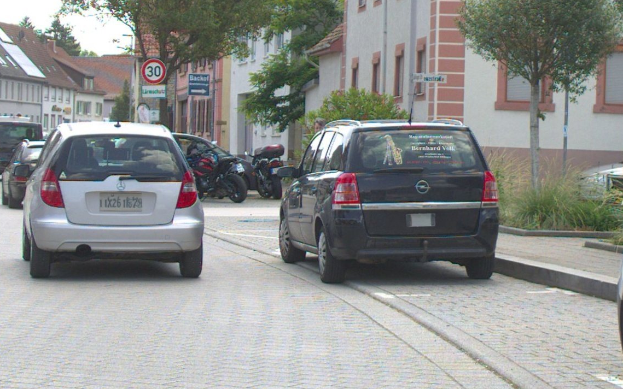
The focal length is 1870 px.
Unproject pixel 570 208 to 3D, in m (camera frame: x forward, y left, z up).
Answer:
(25.95, -3.59, -0.20)

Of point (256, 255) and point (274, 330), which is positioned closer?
point (274, 330)

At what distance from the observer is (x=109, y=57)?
43.6 m

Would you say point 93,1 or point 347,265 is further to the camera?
point 93,1

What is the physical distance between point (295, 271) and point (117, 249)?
2.38 metres

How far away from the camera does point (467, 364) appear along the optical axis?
39.9 feet

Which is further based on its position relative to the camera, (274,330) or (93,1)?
(93,1)

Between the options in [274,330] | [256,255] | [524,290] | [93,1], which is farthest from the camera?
[93,1]

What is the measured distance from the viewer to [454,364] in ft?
39.9

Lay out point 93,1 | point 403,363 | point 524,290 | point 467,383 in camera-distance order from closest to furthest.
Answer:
point 467,383, point 403,363, point 524,290, point 93,1

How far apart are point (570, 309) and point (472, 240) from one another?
2.40 metres

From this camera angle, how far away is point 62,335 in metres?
13.9

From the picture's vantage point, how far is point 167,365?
12103mm

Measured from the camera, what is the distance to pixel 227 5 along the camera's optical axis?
138 ft

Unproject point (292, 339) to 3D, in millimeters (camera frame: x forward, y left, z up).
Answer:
(13789, 137, -1060)

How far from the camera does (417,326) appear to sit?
14.4 meters

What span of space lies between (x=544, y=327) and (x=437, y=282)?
410 centimetres

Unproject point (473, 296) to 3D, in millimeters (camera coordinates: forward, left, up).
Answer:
(16804, -1450, -911)

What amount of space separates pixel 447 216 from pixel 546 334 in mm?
4304

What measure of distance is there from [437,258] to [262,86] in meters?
56.9

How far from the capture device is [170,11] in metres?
45.9

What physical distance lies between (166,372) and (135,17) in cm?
3353

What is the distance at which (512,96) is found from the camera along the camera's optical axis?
1659 inches
